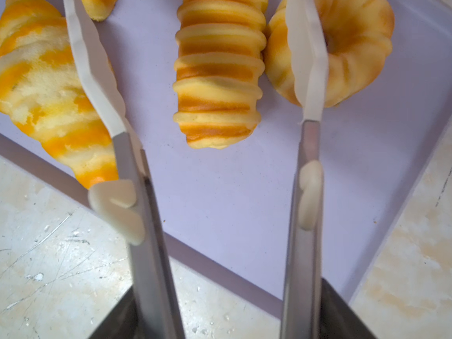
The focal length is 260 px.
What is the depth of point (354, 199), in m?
0.225
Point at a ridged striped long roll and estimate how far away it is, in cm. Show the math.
Location: (219, 66)
Edge pixels: (176, 35), (265, 40)
Size in the image = √((265 - 176)² + (40 - 35)²) = 89 px
Real size ≈ 6.5 cm
Depth = focal length · real size / size in the image = 260 · 6.5 / 89 = 19.0 cm
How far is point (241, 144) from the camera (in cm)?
22.1
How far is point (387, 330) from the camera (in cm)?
23.1
